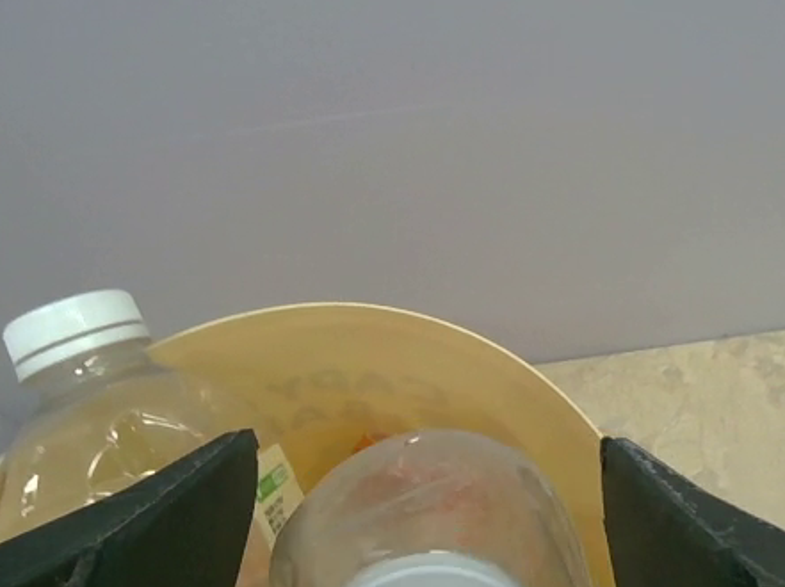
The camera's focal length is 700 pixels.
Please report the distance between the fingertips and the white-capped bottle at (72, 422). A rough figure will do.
120 millimetres.
